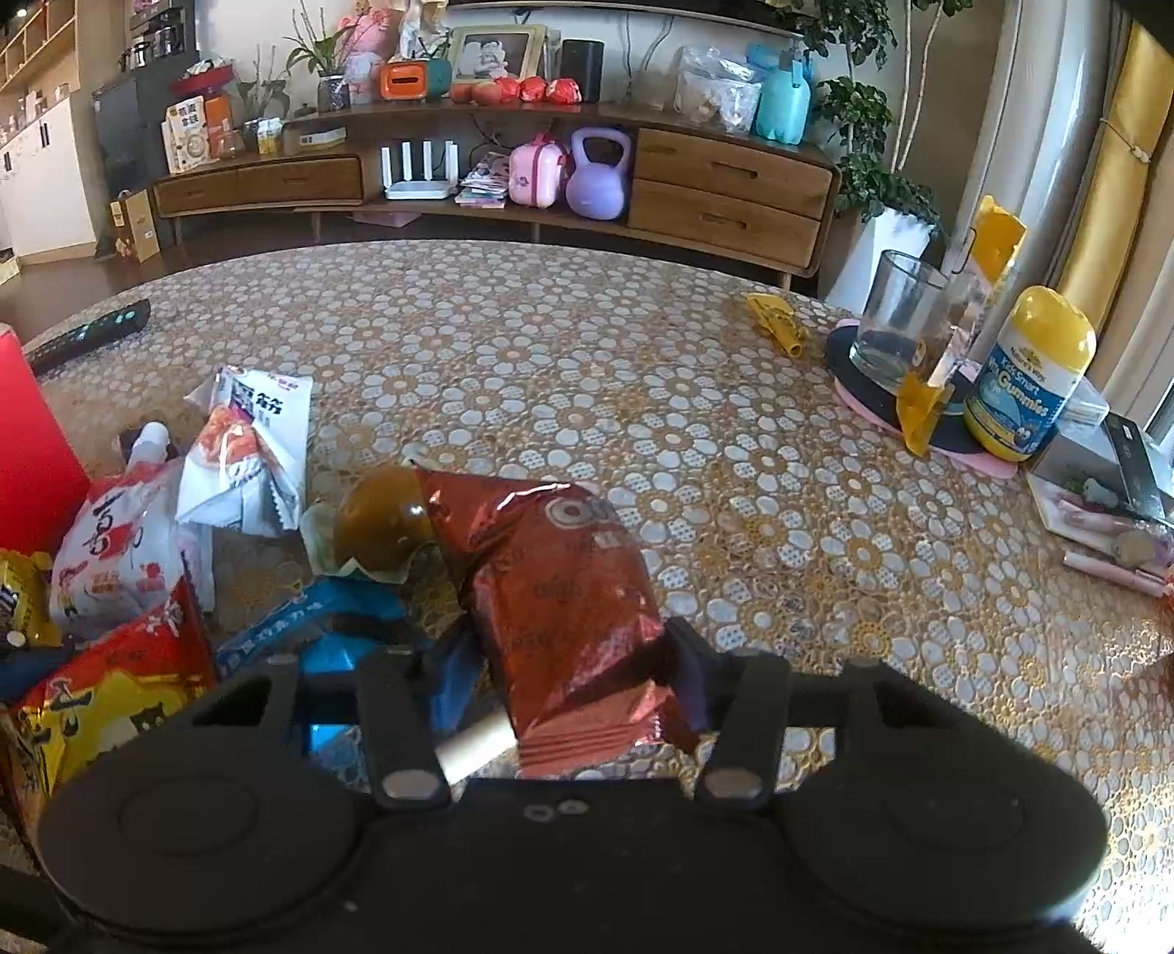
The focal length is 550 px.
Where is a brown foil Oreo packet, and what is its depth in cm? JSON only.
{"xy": [548, 571], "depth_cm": 12.0}
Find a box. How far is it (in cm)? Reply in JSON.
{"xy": [136, 240], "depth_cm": 158.9}
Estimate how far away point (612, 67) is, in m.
1.29
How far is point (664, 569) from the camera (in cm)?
21.1
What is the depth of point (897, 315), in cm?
28.2
